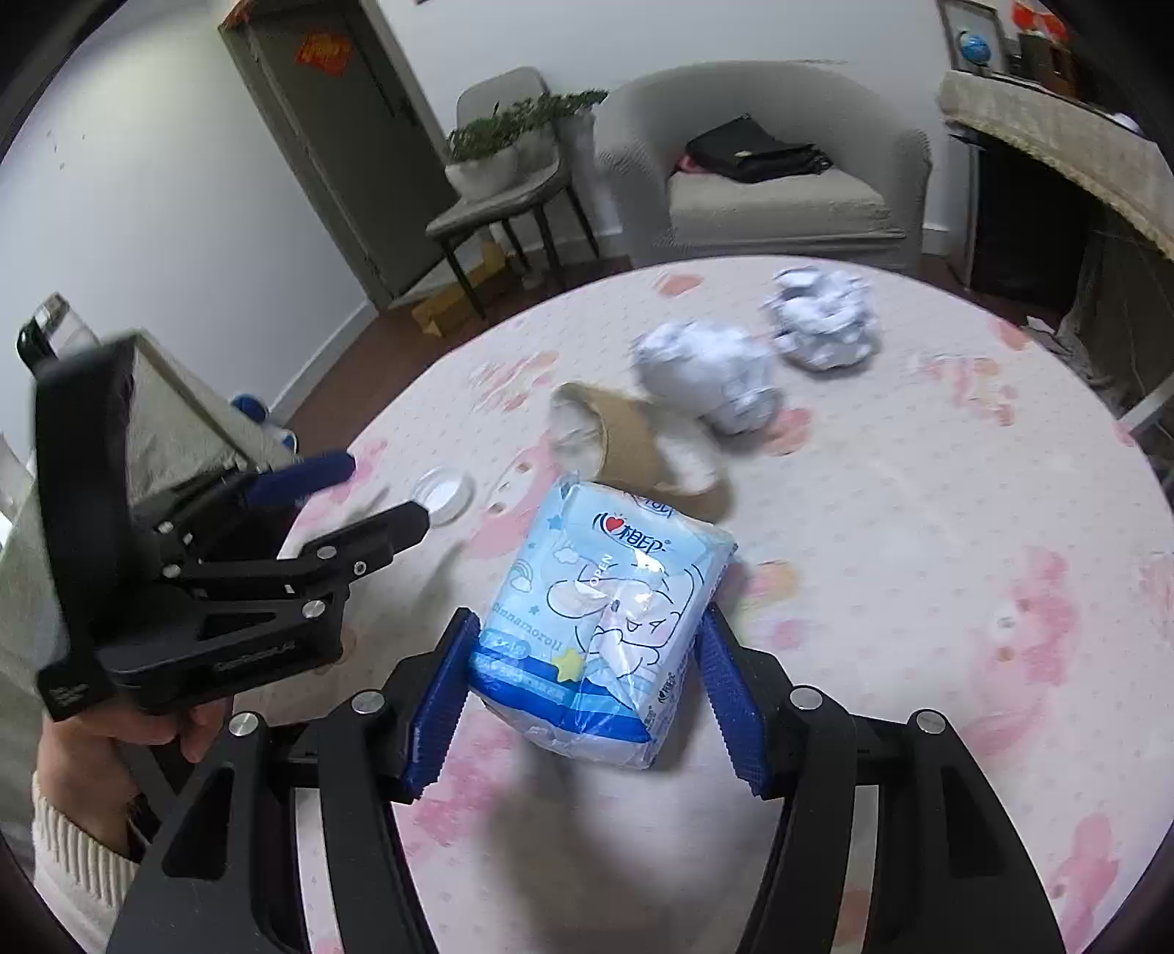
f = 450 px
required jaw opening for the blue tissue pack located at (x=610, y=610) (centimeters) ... 5.1
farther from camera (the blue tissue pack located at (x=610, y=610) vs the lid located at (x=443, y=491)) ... lid
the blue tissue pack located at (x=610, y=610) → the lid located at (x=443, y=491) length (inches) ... 5.2
